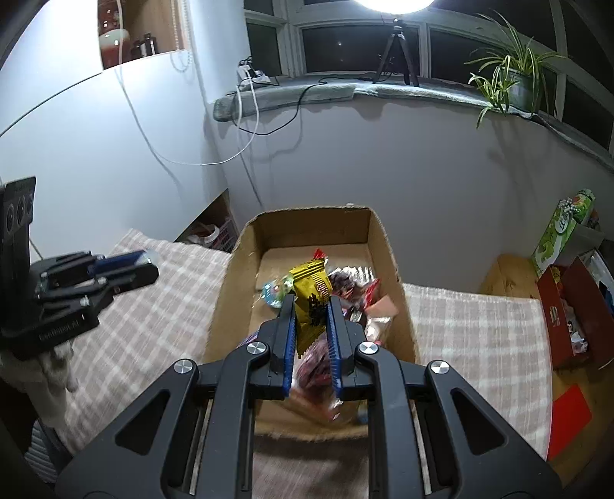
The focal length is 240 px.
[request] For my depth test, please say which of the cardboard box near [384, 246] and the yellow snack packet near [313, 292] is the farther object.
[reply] The cardboard box, by depth.
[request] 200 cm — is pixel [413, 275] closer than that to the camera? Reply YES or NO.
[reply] YES
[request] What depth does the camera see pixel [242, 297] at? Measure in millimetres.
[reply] I'd say 253 mm.
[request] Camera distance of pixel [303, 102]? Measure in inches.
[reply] 20.0 in from the camera.
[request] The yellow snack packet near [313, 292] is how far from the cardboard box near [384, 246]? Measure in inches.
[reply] That's roughly 6.5 in.
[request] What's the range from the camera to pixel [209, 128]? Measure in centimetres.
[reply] Close to 63.0 cm.
